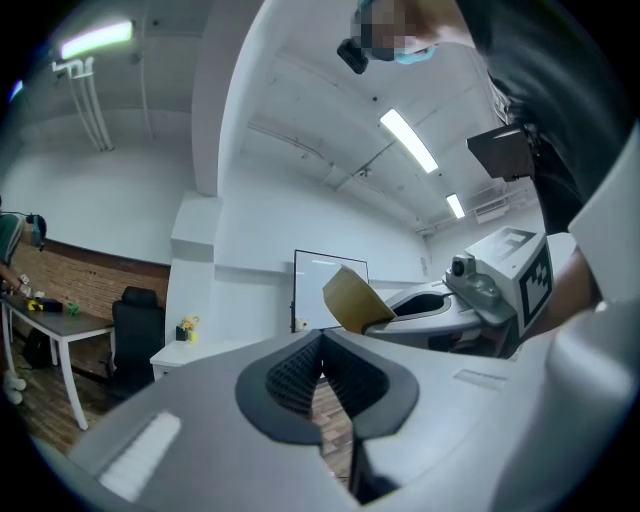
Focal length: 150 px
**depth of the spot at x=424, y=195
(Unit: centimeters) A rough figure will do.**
290 cm or so.

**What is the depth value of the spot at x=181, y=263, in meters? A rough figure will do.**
1.13 m.

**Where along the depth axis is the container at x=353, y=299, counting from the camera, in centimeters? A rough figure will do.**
It's about 15 cm away.

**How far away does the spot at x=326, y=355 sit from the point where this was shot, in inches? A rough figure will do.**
4 in or so.

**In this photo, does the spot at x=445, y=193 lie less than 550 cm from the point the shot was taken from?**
yes

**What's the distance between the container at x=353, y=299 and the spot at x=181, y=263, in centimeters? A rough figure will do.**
Straight line: 165 cm.

